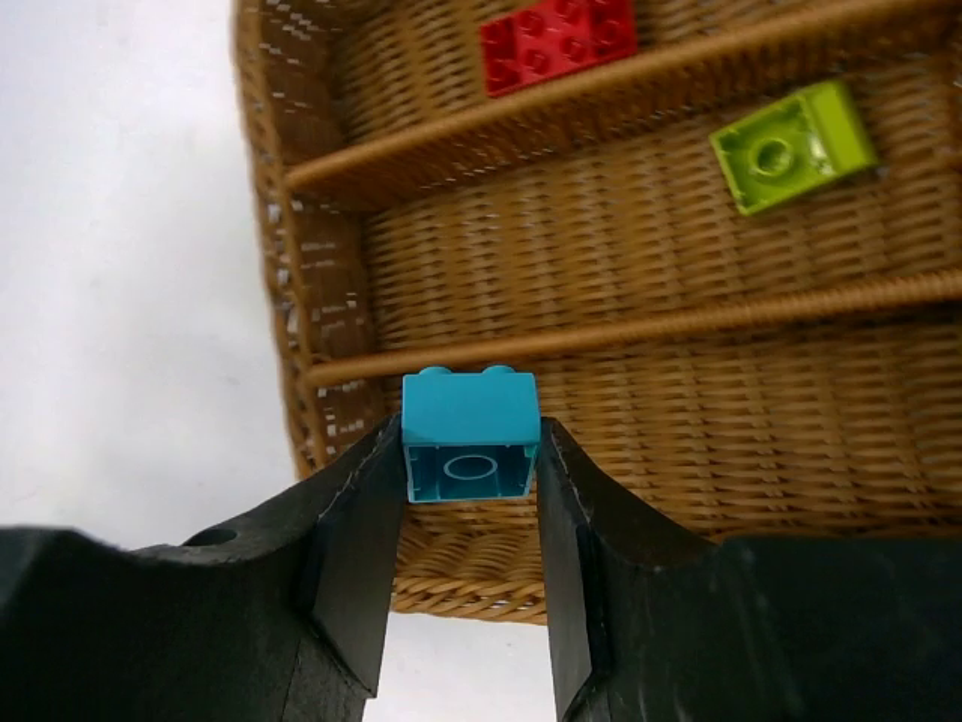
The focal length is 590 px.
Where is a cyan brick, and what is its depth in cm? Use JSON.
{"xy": [469, 423], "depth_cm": 13.6}
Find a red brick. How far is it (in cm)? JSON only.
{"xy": [558, 41], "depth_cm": 23.6}
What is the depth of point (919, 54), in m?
0.199
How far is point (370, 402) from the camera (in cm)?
29.4
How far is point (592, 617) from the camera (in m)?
0.061
